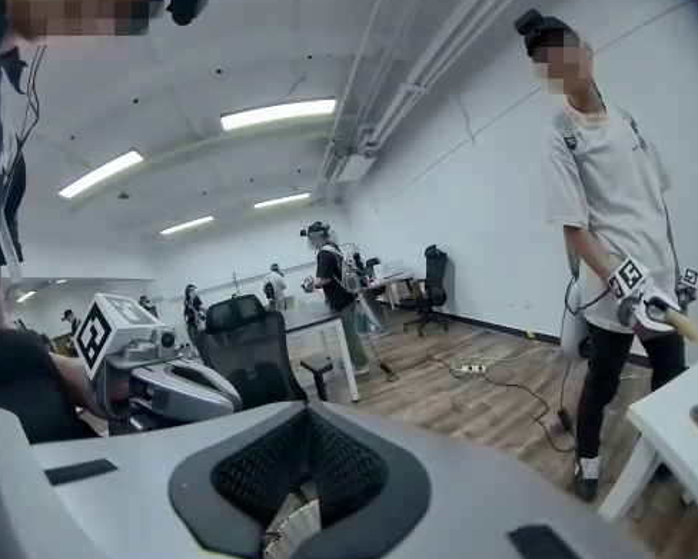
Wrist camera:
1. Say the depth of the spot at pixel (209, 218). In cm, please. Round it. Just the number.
400
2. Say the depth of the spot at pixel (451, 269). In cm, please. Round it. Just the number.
296
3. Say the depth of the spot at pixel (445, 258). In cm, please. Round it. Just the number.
292
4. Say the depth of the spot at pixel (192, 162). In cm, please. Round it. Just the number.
268
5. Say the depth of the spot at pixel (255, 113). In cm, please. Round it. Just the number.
180
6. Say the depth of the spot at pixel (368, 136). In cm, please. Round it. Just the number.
298
